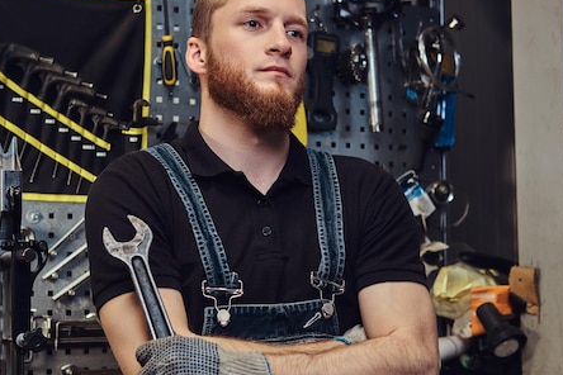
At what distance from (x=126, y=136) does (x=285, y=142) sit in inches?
51.4

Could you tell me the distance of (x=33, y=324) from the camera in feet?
10.8

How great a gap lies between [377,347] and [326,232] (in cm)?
29

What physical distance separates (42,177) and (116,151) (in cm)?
25

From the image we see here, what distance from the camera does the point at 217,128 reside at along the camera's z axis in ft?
7.43

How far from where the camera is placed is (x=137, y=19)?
11.6 ft

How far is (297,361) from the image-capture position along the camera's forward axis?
1800mm

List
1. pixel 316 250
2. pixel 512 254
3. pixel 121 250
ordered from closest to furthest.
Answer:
pixel 121 250, pixel 316 250, pixel 512 254

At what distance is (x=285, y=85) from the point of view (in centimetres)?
221

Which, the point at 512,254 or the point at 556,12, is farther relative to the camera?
the point at 512,254

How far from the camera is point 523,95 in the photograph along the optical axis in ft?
10.8

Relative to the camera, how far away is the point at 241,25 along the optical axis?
2.24 m

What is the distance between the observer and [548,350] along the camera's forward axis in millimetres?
3143

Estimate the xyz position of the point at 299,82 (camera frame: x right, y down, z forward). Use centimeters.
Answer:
(4, -22, 225)

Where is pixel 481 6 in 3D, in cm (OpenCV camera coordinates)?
(76, -68, 411)

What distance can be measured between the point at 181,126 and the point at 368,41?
0.73m

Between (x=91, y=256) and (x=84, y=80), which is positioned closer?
(x=91, y=256)

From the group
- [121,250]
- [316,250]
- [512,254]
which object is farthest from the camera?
[512,254]

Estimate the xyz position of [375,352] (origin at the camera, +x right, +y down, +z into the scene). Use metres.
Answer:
(0.16, 0.29, 1.89)

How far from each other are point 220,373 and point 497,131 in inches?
101

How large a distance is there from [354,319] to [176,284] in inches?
14.9

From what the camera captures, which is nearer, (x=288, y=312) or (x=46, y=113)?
(x=288, y=312)

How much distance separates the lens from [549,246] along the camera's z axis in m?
3.15
